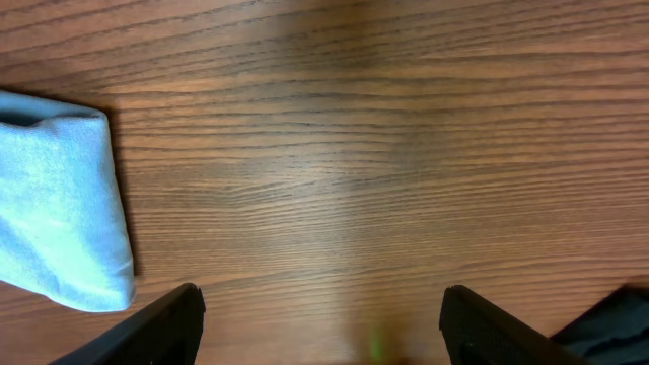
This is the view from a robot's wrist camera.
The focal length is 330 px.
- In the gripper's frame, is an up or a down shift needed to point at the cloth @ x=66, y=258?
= down
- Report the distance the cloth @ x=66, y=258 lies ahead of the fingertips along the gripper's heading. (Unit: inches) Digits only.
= 4.0
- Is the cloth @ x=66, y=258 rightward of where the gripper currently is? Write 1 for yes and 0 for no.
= 0
